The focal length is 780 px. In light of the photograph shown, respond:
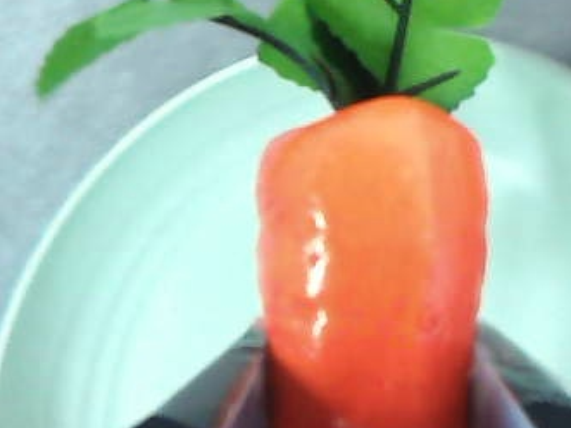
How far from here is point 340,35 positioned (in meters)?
0.13

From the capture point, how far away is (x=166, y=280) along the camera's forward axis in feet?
0.79

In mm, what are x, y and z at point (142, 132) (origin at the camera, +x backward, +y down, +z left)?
(-231, -24, 41)

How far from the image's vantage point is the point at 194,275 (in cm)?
23.8

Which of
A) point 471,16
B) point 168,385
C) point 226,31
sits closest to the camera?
point 471,16

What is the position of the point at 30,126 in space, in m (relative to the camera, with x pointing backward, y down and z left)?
(-0.283, -0.031, 0.088)

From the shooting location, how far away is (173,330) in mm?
235

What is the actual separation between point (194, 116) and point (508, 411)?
15.1 cm

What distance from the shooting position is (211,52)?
0.27 m

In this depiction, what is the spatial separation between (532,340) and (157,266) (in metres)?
0.11

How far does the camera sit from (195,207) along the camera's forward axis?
243 millimetres

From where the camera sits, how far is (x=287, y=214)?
0.12 metres

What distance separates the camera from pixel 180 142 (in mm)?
233

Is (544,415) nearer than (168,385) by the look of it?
Yes

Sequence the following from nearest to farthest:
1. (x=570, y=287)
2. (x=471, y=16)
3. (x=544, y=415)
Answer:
(x=544, y=415) → (x=471, y=16) → (x=570, y=287)

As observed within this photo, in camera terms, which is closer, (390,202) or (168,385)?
(390,202)

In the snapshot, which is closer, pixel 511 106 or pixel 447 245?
pixel 447 245

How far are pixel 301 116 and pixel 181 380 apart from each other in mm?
84

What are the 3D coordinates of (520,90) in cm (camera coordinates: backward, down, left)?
(-20.7, -3.4, -6.4)

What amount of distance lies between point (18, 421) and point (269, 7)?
14.8 cm

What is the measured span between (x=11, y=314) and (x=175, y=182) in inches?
2.27

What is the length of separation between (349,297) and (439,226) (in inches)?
0.64

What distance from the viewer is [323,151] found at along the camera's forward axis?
11.4cm
